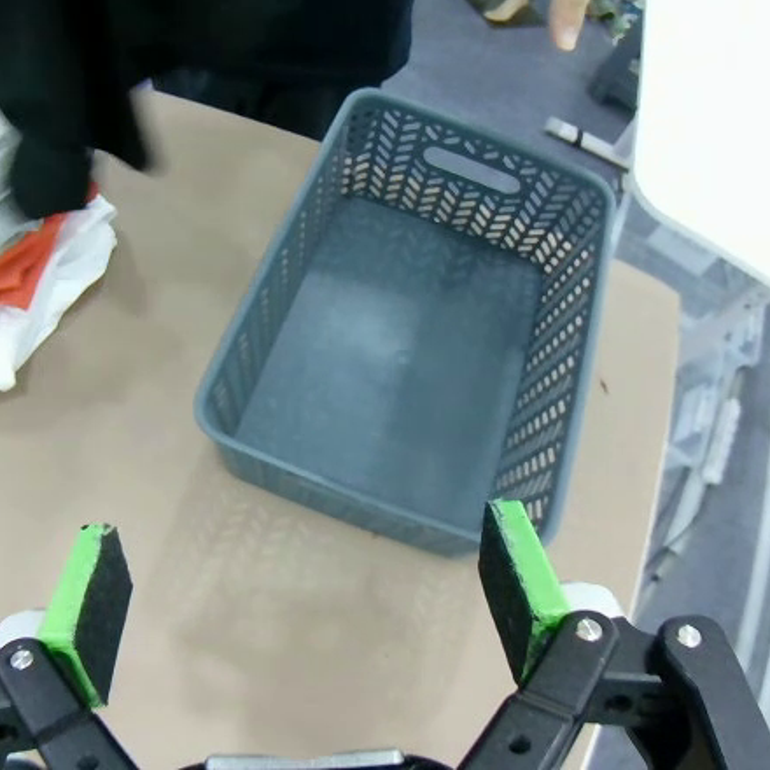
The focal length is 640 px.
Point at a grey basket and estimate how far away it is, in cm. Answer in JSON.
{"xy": [396, 377], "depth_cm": 50.7}
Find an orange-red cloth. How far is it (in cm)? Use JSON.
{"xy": [7, 284], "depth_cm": 42.4}
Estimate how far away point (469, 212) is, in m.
0.54
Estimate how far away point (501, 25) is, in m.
2.06
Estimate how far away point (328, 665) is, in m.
0.42
